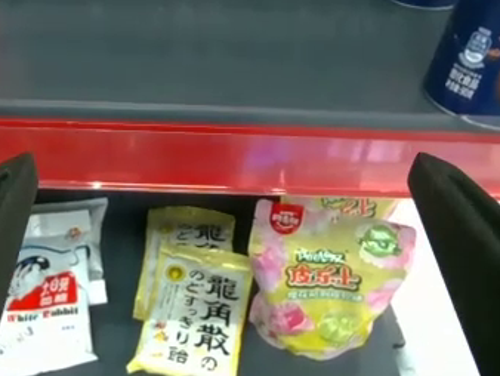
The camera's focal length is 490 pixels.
- the pink-green packet near [326, 276] width, estimated: 16.3 centimeters
- the yellow packet near [193, 296] depth (from camera): 64.2 centimeters
- 3D dist the white packet near [51, 289] to the pink-green packet near [326, 276]: 34.2 centimeters
- farthest of the white packet near [51, 289] and the pink-green packet near [326, 276]: The white packet
